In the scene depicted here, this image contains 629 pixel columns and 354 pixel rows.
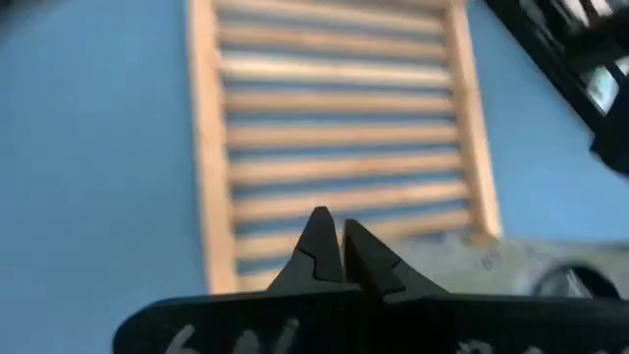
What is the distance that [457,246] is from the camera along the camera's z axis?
265mm

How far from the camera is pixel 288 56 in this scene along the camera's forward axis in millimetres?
259

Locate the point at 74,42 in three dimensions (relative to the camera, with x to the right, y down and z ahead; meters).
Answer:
(-0.164, -0.090, 0.209)

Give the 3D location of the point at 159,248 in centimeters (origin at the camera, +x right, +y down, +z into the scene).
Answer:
(-10.5, 4.6, 20.7)

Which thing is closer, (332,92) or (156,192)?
(156,192)

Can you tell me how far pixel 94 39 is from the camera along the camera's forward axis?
21.3 centimetres

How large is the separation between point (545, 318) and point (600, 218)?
1.468 feet

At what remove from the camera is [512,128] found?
1.113ft

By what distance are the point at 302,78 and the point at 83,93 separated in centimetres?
15.4

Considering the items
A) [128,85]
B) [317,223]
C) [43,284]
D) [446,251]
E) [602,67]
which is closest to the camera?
[317,223]

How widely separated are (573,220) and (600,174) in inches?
3.15

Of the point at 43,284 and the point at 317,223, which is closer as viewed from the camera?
the point at 317,223

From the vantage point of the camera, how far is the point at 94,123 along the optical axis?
205 millimetres

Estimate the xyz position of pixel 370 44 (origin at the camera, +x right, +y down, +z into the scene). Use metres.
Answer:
(0.046, -0.121, 0.288)

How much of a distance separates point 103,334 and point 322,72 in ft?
0.787

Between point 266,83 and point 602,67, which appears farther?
point 602,67

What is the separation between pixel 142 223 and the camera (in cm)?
20.6

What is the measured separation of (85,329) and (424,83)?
0.321 metres

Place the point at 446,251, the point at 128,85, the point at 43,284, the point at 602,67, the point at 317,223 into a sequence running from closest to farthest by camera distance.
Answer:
the point at 317,223, the point at 43,284, the point at 128,85, the point at 446,251, the point at 602,67

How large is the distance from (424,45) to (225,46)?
7.40 inches

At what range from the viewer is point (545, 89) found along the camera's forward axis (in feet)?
1.205

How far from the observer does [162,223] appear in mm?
210

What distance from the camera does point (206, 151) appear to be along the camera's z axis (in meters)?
0.211
